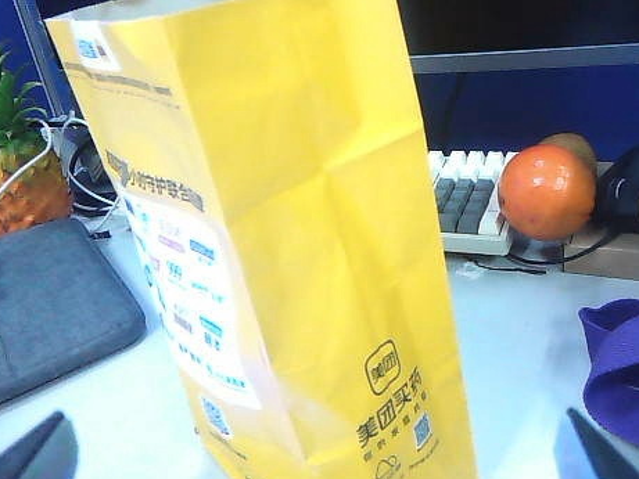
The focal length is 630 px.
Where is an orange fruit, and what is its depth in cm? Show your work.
Pixel: (548, 184)
Edge pixels: (547, 144), (547, 240)
Size in pixels = 240 - 144 = 96 px
Real size ≈ 7.8 cm
Distance = focal length * real size / size in pixels = 630 * 7.8 / 96 = 51.2 cm
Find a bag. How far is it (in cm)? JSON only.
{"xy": [251, 108], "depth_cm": 21.2}
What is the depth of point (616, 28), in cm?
47.6
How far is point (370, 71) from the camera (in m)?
0.242
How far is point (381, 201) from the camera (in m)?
0.256
